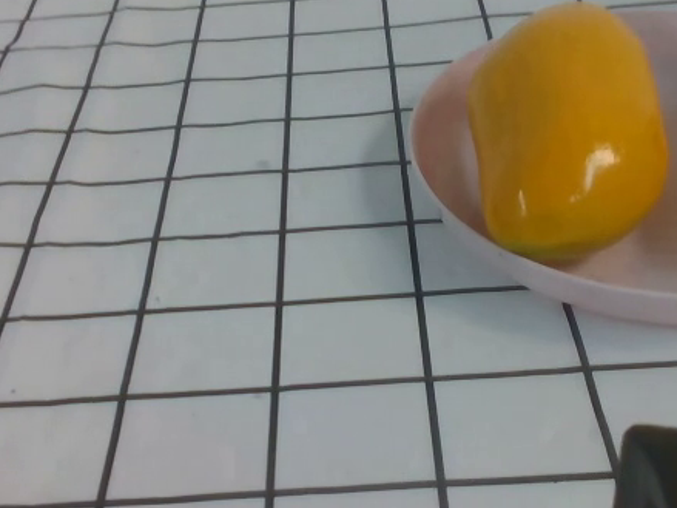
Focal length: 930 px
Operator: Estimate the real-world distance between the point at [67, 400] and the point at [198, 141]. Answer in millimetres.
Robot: Straight line: 147 mm.
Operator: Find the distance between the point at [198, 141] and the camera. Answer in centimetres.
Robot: Roughly 40.7 cm from the viewpoint.
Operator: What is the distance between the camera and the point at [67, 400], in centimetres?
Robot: Looks like 29.9 cm.
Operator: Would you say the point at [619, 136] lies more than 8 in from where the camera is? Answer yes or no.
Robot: yes
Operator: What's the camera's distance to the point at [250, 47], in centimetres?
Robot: 46.6 cm, roughly.
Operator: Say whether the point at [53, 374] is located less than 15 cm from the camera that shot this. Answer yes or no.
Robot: no
